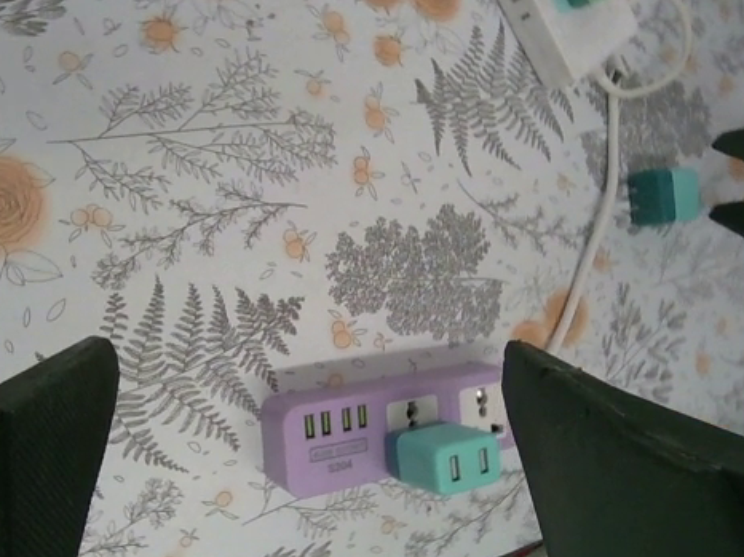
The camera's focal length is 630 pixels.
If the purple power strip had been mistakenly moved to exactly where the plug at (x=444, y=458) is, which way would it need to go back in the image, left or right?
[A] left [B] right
[A]

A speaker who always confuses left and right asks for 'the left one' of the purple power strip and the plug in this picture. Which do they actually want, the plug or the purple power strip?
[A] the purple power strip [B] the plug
[B]

